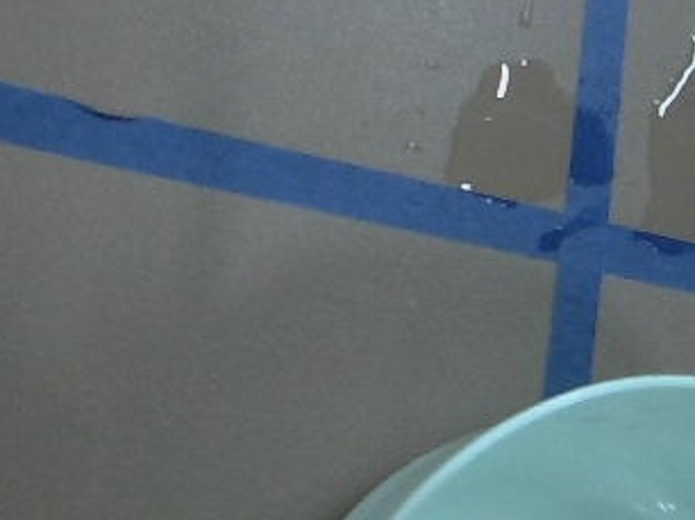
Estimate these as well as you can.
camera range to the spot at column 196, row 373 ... 18.0 centimeters.
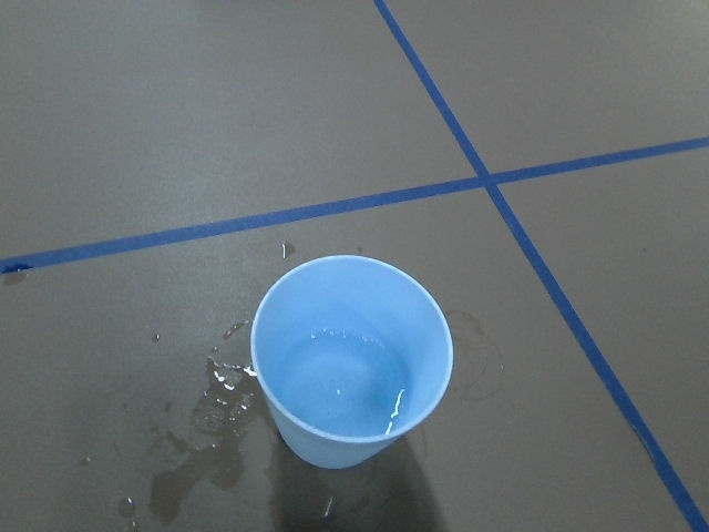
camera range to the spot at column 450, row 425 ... 26.6 centimeters.
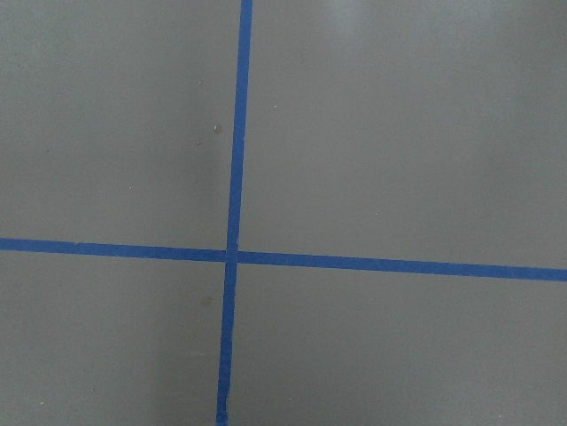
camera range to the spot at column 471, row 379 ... 33.9 centimeters.
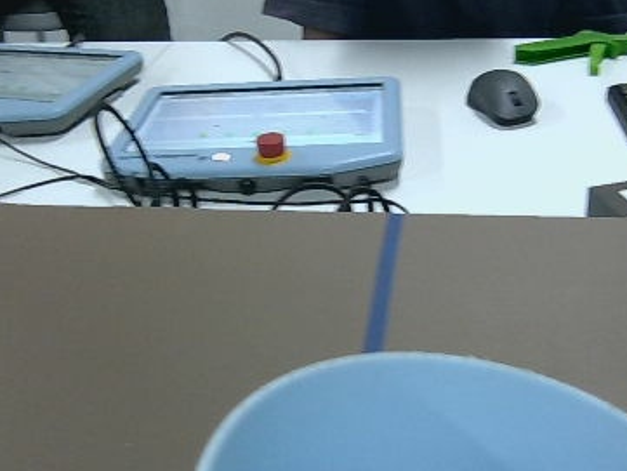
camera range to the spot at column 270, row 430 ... 17.7 centimeters.
